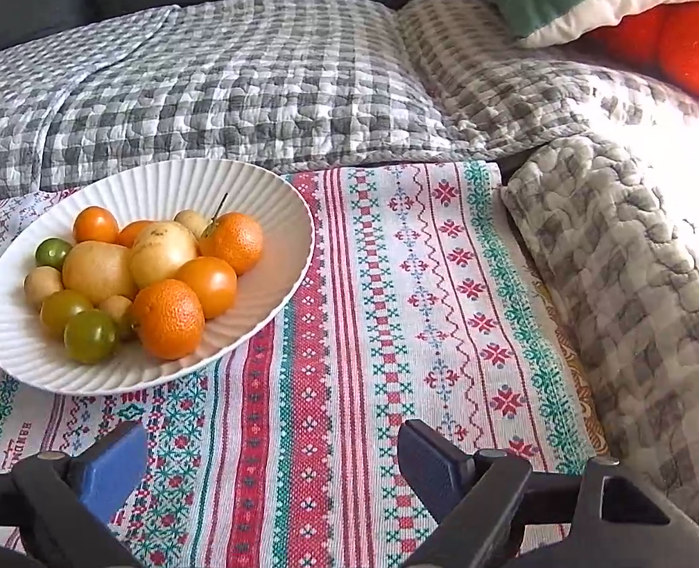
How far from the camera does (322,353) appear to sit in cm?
26.7

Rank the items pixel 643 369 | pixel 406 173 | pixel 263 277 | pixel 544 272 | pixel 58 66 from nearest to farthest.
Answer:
pixel 643 369 < pixel 263 277 < pixel 544 272 < pixel 406 173 < pixel 58 66

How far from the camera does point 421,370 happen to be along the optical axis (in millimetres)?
257

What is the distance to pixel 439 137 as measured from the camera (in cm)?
38.3

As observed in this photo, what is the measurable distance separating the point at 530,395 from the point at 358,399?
87mm

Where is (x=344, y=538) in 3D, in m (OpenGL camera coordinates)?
(0.000, -0.105, -0.196)

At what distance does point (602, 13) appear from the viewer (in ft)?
1.270

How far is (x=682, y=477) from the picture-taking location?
0.593 ft

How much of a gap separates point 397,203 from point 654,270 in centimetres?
17.9

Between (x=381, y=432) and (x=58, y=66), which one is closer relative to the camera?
(x=381, y=432)

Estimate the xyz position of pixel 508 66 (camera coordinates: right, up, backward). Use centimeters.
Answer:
(15.2, 19.9, -43.2)

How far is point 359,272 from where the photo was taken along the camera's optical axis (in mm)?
316

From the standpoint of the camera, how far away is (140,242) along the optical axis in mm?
269

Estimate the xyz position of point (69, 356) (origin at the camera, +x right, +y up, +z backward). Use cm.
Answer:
(-14.8, -3.8, -24.4)

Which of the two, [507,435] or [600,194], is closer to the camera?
[507,435]

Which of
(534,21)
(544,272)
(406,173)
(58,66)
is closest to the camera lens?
(544,272)

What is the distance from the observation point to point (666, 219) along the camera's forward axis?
0.836 feet

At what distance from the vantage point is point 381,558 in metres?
0.188

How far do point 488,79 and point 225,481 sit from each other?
15.55 inches

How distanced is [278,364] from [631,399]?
0.184m

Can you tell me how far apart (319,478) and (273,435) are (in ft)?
0.108

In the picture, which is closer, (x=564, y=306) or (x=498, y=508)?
(x=498, y=508)

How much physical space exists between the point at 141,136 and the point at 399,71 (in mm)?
256
